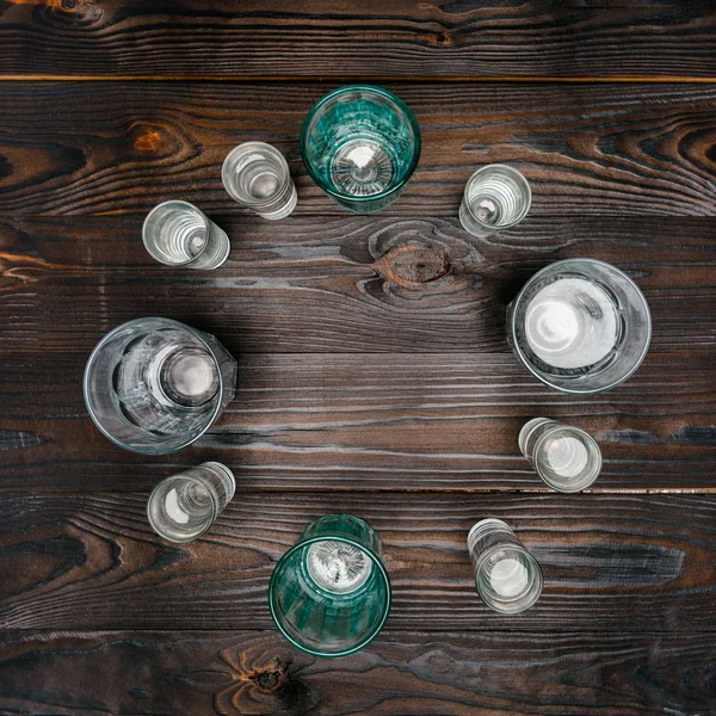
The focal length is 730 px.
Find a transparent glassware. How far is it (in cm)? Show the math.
Location: (158, 384)
Opposite edges: (85, 399), (235, 370)
Size in the image = √((235 - 85)² + (399 - 370)²) = 153 px
True size ≈ 9.7 cm
Depth = focal length · true size / size in the image = 730 · 9.7 / 153 = 46.3 cm
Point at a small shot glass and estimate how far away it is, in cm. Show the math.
Location: (502, 568)
Opposite edges: (481, 520), (523, 610)
Size in the image = √((523 - 481)² + (610 - 520)²) = 99 px
True size ≈ 6.3 cm
Depth = focal length · true size / size in the image = 730 · 6.3 / 99 = 46.5 cm
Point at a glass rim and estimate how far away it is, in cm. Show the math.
Location: (572, 387)
Opposite edges: (512, 314), (650, 341)
Size in the image = √((650 - 512)² + (341 - 314)²) = 141 px
True size ≈ 8.6 cm
Depth = focal length · true size / size in the image = 730 · 8.6 / 141 = 44.5 cm
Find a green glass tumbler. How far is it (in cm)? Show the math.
Location: (332, 587)
Opposite edges: (315, 654), (349, 514)
Size in the image = √((349 - 315)² + (654 - 514)²) = 144 px
True size ≈ 8.9 cm
Depth = focal length · true size / size in the image = 730 · 8.9 / 144 = 45.1 cm
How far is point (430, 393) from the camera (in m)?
0.490
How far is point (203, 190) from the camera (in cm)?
49.1
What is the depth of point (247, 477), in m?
0.492
